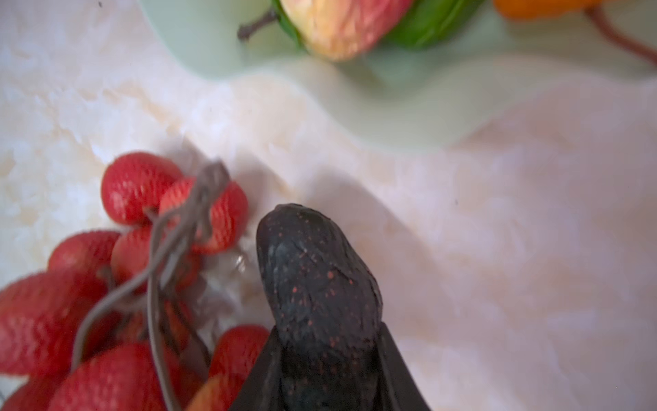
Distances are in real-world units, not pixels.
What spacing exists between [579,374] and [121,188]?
0.810ft

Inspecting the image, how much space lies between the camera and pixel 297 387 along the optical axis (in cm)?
6.4

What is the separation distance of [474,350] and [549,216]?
77mm

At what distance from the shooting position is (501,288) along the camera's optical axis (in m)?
0.122

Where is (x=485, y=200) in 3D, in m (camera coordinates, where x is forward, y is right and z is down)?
(0.122, 0.084, -0.002)

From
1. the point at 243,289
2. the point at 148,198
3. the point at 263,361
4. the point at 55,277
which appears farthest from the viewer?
the point at 243,289

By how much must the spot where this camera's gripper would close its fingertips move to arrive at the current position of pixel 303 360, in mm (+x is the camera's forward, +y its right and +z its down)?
(-29, -6, -9)

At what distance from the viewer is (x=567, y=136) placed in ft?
0.385

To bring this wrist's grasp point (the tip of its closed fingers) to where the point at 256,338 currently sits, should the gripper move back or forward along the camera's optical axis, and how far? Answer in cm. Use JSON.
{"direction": "forward", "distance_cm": 2.0}

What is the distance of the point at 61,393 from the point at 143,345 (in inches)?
0.86

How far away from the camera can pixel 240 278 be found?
13.7 centimetres

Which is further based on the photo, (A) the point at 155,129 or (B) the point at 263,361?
(A) the point at 155,129

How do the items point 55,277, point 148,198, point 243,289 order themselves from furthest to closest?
point 243,289
point 148,198
point 55,277

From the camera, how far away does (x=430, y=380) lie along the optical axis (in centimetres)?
12.6

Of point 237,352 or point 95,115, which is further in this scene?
point 95,115

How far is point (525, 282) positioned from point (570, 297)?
2.2 centimetres

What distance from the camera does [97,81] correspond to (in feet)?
0.492

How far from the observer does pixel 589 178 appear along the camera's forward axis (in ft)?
0.382

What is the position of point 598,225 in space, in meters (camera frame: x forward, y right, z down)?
(0.116, 0.138, 0.010)

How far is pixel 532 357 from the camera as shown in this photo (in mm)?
120

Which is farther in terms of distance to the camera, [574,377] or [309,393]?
[574,377]

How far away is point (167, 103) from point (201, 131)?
0.029m

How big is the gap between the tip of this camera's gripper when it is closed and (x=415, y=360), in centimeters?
6.7

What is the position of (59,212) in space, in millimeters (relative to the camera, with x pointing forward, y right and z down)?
(154, -178, 5)

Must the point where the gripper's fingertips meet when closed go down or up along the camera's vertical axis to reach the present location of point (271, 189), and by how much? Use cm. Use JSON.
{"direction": "up", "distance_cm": 5.9}

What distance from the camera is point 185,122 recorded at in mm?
142

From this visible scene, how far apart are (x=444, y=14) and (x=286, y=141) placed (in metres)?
0.089
